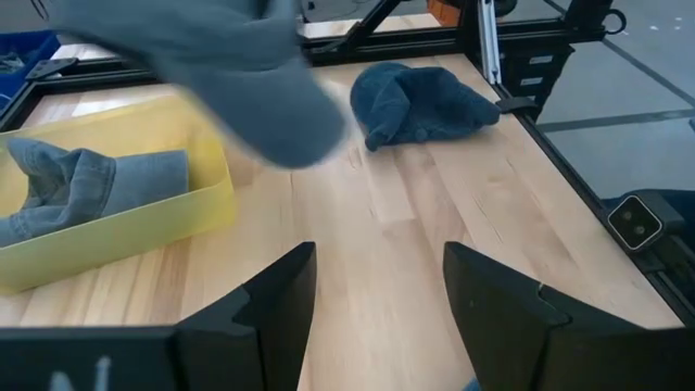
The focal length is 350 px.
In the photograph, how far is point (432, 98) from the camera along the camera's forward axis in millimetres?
506

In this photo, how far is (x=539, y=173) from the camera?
45.5cm

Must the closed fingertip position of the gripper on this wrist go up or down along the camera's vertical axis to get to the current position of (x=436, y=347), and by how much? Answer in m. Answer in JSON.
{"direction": "down", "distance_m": 0.113}

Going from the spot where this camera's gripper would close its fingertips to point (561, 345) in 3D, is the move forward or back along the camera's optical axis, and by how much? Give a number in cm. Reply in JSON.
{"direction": "back", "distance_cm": 5.4}

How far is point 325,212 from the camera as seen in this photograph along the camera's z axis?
0.413 meters

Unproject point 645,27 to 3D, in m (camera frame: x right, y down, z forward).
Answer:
(2.704, -1.571, 3.191)

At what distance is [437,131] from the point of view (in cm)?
49.2

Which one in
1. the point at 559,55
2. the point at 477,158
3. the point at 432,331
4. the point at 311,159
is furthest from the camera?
the point at 559,55

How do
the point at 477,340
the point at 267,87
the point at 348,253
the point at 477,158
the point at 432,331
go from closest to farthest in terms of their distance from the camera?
the point at 477,340 → the point at 267,87 → the point at 432,331 → the point at 348,253 → the point at 477,158

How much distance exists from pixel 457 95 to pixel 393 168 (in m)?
0.143

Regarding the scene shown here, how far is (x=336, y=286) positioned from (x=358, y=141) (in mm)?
226

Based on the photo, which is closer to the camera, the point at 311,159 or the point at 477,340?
the point at 477,340

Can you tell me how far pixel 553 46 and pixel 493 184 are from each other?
1.461 feet

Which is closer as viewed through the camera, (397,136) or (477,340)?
(477,340)

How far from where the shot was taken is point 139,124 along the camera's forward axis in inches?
17.95

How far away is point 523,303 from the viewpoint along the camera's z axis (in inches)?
2.62

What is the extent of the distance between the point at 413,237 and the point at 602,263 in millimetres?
199

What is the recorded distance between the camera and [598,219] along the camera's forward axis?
0.404 m

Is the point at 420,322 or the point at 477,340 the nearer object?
the point at 477,340

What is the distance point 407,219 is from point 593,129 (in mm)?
2343

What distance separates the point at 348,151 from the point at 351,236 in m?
0.143

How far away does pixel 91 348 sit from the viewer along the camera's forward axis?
34 millimetres

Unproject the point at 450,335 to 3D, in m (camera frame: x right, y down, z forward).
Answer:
(0.091, 0.124, 0.320)

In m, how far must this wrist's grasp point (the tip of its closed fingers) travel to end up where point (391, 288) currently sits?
0.251

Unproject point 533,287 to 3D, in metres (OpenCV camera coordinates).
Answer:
(0.039, 0.019, 0.074)

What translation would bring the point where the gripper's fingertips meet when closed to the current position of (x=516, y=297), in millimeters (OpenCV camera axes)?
(23, 0, -40)

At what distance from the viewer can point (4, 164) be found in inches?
15.97
